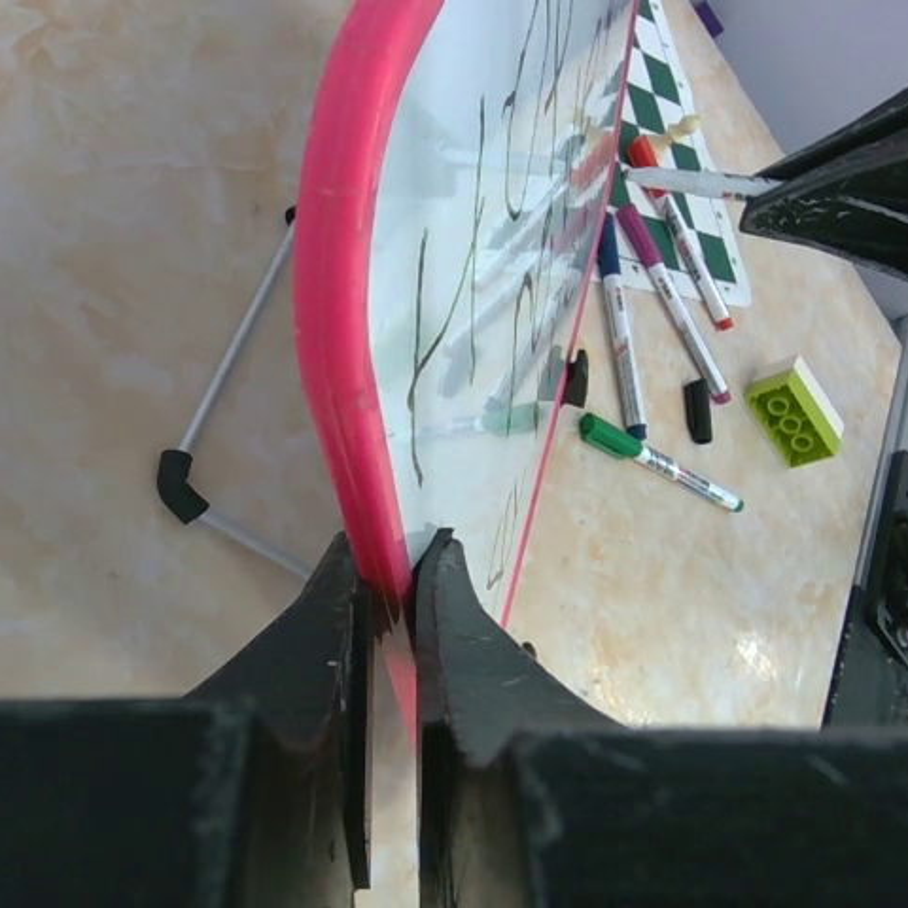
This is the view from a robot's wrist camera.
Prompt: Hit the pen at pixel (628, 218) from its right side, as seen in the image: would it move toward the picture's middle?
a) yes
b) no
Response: a

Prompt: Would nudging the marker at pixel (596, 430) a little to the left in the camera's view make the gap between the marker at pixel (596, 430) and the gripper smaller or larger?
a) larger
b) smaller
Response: b

